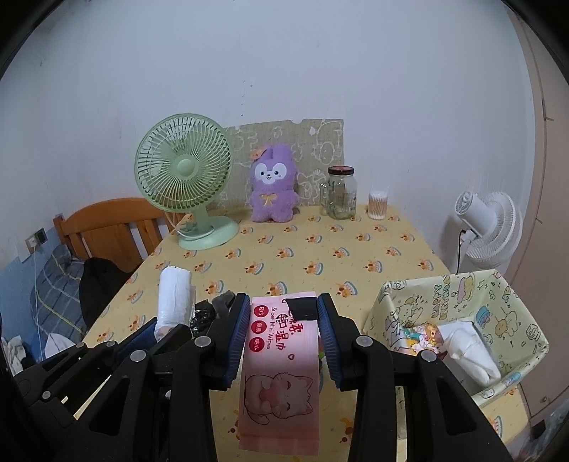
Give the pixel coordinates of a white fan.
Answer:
(489, 223)

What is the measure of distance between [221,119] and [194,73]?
19.8 cm

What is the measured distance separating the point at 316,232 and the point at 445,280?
36.1cm

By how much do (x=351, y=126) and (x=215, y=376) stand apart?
69.5 centimetres

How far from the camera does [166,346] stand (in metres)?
0.108

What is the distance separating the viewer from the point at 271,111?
56.8 centimetres

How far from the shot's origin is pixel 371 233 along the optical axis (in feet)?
1.695

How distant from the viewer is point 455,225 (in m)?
0.702

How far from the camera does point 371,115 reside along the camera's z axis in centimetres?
55.1

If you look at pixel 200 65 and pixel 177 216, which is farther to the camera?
pixel 177 216

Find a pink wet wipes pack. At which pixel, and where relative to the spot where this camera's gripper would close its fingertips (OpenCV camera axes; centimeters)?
(280,372), offset (-0.2, 2.7, -3.3)

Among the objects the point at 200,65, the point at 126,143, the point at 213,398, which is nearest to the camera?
the point at 213,398

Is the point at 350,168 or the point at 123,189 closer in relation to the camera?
the point at 350,168

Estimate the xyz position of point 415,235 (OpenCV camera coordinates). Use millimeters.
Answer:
(341, -25, 490)

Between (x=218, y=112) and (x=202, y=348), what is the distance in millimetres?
690

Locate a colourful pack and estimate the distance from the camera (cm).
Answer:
[423,332], 21.6 cm

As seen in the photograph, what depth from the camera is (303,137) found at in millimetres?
606

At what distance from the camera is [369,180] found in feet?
2.154

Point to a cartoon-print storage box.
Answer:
(498, 295)

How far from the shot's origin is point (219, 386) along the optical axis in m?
0.064

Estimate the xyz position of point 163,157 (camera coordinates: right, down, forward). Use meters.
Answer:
(-0.242, -0.177, 0.369)
